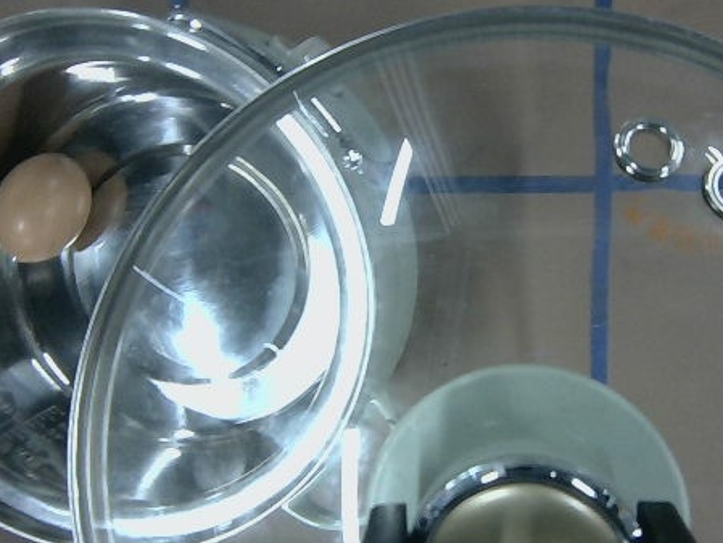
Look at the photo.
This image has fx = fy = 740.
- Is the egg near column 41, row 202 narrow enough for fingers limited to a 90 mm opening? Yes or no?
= Yes
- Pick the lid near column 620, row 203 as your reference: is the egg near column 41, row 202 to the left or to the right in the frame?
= left
